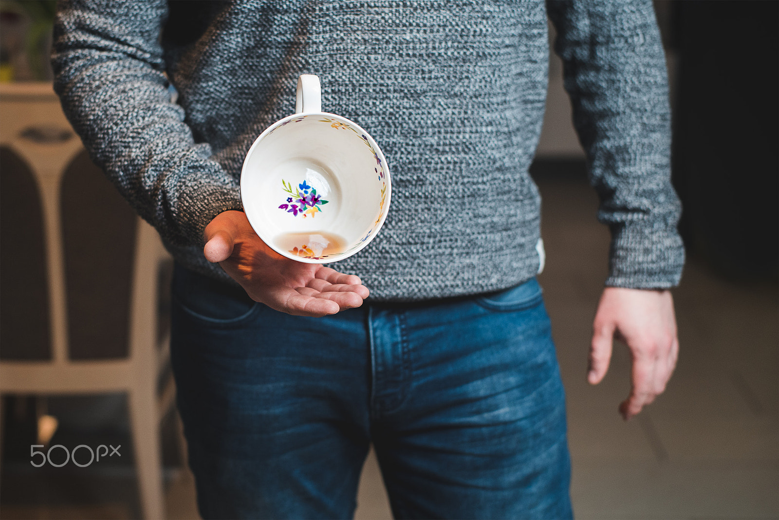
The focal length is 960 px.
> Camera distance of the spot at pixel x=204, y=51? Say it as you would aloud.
one hundred ten centimetres
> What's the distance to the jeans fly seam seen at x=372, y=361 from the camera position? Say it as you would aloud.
one hundred ten centimetres
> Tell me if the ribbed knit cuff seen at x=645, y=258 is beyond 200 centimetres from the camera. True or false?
false
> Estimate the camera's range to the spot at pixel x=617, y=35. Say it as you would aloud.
one hundred seventeen centimetres
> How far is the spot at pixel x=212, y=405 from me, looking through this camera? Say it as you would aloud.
one hundred fifteen centimetres
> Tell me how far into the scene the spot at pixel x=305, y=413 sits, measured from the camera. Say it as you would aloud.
one hundred thirteen centimetres
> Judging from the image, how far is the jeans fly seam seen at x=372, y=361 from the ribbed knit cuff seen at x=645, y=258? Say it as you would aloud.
thirty-seven centimetres
